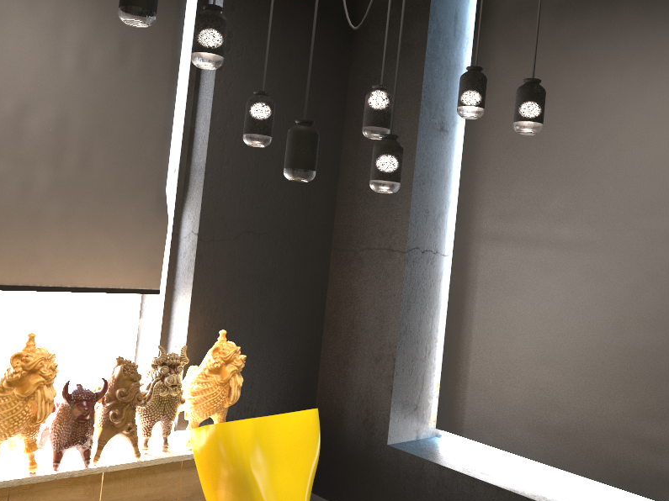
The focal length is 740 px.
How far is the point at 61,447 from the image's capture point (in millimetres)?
3539

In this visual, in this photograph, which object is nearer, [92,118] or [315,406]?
[92,118]

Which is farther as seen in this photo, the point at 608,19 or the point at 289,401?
the point at 289,401

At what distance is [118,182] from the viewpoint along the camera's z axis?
429 centimetres

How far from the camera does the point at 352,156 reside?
5.11 m

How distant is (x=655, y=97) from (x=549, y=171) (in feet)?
2.40

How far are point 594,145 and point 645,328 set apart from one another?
106 centimetres

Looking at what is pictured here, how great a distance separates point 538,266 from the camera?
4516 mm

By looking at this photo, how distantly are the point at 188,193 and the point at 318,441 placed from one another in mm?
1725

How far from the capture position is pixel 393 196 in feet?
15.8

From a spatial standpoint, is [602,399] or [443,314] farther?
[443,314]

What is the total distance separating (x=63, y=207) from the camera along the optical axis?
407 centimetres

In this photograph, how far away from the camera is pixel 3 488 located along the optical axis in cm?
339

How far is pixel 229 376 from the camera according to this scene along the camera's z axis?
4.06 m

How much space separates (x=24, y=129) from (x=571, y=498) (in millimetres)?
3516

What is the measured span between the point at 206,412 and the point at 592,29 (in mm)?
3112

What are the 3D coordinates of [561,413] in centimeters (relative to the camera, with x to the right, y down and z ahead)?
(130, 93, 436)

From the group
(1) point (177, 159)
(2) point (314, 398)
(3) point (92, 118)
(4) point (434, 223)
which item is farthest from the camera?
(2) point (314, 398)

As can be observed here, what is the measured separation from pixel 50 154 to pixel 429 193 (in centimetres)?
232

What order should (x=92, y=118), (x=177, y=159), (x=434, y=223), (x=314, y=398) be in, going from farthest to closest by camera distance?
(x=314, y=398), (x=434, y=223), (x=177, y=159), (x=92, y=118)

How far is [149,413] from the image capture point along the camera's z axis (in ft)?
12.8

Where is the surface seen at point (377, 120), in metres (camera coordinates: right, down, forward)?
(0.19, -0.56, 3.19)

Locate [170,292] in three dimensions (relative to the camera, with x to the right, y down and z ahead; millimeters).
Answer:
(-1011, 255, 4590)
